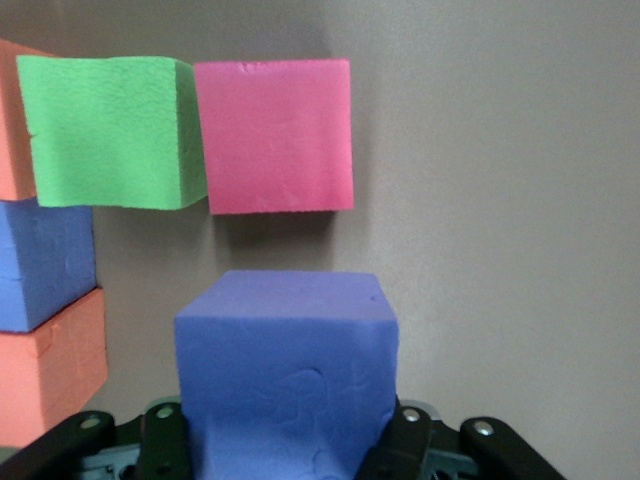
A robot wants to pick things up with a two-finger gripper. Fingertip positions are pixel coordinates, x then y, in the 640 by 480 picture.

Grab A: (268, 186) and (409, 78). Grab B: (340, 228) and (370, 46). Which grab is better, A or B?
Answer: B

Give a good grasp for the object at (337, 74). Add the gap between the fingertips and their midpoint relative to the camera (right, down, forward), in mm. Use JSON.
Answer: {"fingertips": [[270, 53], [323, 217]], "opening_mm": 77, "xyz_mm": [-12, -49, 180]}

